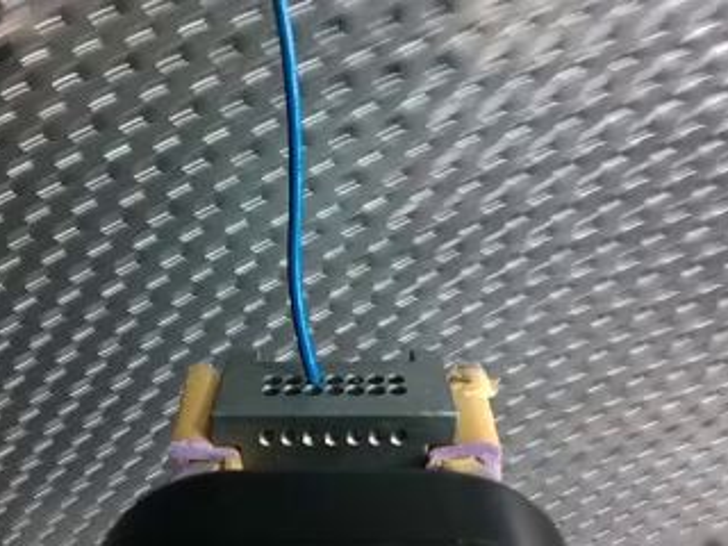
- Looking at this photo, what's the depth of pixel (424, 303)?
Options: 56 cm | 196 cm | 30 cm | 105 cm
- 30 cm
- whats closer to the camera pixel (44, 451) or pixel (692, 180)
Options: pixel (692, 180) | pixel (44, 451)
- pixel (692, 180)
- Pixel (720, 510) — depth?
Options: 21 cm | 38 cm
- 38 cm
